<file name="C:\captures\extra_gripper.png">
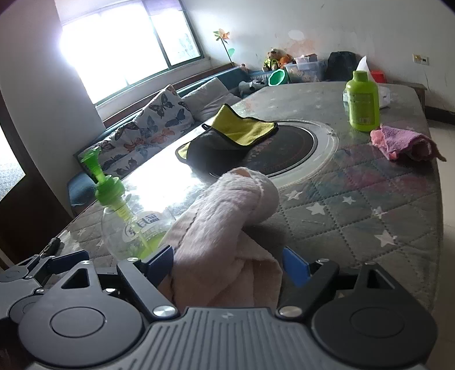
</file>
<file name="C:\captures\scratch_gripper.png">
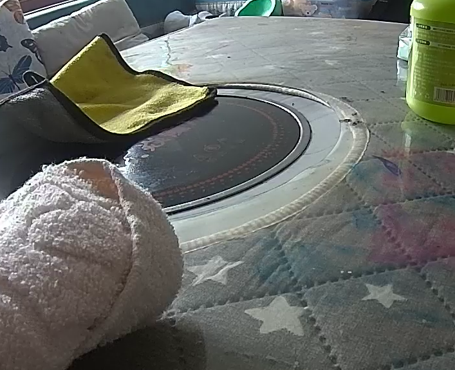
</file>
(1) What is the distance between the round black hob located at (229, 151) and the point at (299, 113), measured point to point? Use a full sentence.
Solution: The distance of the round black hob located at (229, 151) from the point at (299, 113) is about 0.09 metres.
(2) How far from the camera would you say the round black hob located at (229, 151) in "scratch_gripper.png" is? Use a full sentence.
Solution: The distance between the lens and the round black hob located at (229, 151) in "scratch_gripper.png" is 0.34 metres.
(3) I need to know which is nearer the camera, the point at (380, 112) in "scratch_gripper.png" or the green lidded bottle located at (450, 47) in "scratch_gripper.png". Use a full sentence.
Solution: From the camera's viewpoint, the closer of the point at (380, 112) in "scratch_gripper.png" and the green lidded bottle located at (450, 47) in "scratch_gripper.png" is the green lidded bottle located at (450, 47) in "scratch_gripper.png".
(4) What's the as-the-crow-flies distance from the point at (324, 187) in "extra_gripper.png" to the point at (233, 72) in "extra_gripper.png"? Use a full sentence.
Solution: Between the point at (324, 187) in "extra_gripper.png" and the point at (233, 72) in "extra_gripper.png", the distance is 2.71 metres.
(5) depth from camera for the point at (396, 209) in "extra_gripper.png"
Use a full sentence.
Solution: The estimated depth of the point at (396, 209) in "extra_gripper.png" from the camera is 0.20 metres.
